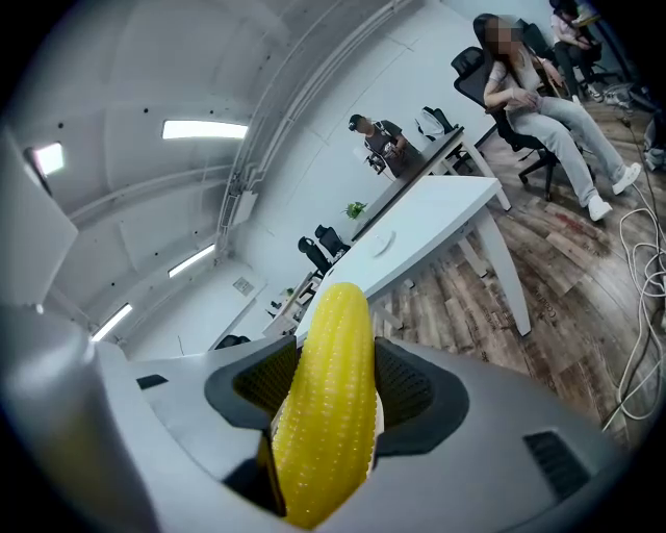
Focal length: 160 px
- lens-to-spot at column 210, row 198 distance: 2.98 m.
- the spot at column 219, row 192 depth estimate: 3.08 m.
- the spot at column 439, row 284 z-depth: 1.17 m.
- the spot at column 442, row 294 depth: 1.09 m.
